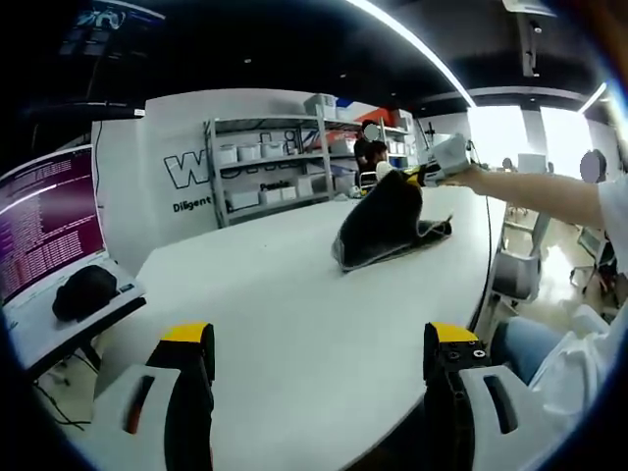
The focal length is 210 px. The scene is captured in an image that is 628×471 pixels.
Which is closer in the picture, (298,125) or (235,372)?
(235,372)

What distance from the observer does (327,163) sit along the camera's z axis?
2.78 m

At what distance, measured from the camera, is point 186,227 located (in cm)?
235.6

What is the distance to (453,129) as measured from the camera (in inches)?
179.00

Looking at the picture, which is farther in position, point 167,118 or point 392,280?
point 167,118

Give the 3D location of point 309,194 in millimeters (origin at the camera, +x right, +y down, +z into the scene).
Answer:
(-122, -590, 3005)

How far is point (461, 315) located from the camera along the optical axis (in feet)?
0.71

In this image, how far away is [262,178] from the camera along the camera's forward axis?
2.93m

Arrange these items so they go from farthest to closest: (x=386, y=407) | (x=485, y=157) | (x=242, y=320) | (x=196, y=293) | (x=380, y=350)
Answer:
1. (x=485, y=157)
2. (x=196, y=293)
3. (x=242, y=320)
4. (x=380, y=350)
5. (x=386, y=407)

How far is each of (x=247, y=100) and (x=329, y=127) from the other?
1.45 metres

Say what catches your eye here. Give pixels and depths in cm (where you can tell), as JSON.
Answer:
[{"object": "dark grey towel", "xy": [381, 226], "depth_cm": 43.5}, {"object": "chair", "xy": [515, 275]}, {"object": "monitor", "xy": [43, 232]}, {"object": "white table", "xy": [294, 315], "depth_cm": 29.5}]

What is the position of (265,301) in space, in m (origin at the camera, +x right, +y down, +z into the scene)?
(-0.092, 0.117, 0.343)

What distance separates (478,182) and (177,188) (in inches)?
114.41

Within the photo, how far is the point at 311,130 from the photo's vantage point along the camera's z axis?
3315 mm

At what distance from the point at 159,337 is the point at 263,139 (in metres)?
3.11

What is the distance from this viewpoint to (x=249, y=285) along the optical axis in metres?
0.41

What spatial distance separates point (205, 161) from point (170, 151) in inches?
21.38

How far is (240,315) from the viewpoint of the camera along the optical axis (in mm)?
307
